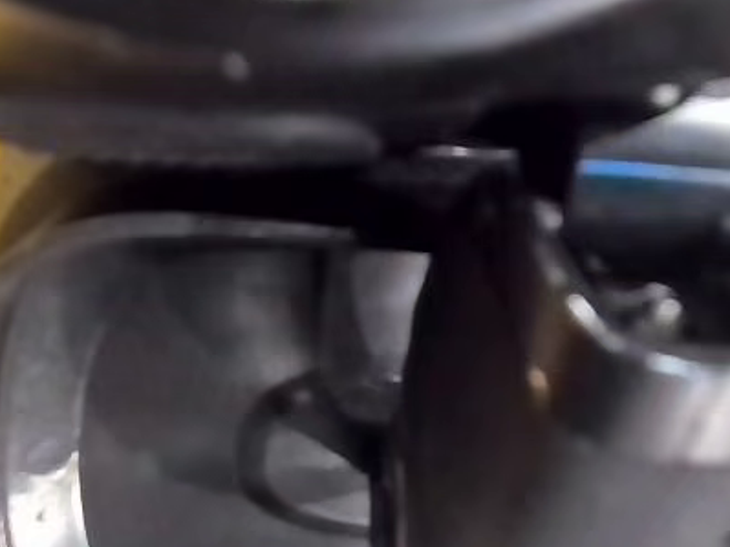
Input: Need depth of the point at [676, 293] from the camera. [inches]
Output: 2.1 inches
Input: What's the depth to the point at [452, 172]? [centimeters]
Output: 6.8 centimeters
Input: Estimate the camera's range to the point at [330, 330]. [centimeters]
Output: 10.4 centimeters
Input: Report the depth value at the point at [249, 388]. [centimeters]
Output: 11.1 centimeters
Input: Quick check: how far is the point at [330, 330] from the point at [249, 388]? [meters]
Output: 0.023 meters
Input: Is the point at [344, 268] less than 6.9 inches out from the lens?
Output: yes
